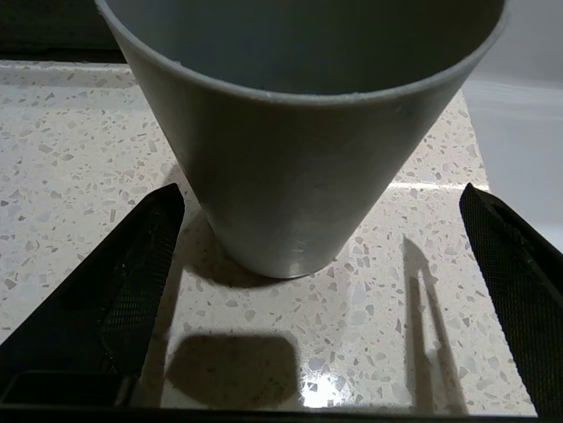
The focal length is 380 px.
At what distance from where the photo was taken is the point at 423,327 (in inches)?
5.76

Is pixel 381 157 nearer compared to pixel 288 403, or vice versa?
pixel 381 157

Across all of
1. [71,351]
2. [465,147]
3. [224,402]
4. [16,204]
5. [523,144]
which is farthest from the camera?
[523,144]

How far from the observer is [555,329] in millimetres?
72

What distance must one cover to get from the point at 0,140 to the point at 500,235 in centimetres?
20.6

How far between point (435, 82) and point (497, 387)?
13.1 cm

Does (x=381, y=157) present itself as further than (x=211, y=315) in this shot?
No

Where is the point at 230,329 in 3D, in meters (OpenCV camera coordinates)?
(-0.019, 0.044, 0.143)

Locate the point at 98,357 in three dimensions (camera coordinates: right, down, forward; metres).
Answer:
(-0.031, 0.025, 0.065)

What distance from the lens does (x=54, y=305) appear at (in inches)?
2.77

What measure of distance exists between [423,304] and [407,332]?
0.045 feet

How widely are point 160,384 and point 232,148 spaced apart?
4.08 inches

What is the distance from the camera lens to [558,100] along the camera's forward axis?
15.75 inches

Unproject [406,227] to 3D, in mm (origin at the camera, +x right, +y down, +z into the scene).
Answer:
(55, 7, 166)

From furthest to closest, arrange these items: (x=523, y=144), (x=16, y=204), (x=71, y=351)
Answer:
1. (x=523, y=144)
2. (x=16, y=204)
3. (x=71, y=351)

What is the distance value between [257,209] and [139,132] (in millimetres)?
119

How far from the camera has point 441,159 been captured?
185 mm

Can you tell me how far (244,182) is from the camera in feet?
0.253

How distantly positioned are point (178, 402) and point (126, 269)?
0.072 meters

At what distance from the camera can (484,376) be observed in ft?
0.453

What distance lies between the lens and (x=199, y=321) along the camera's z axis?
144 millimetres

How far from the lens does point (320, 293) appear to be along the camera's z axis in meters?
0.151

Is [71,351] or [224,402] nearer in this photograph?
[71,351]
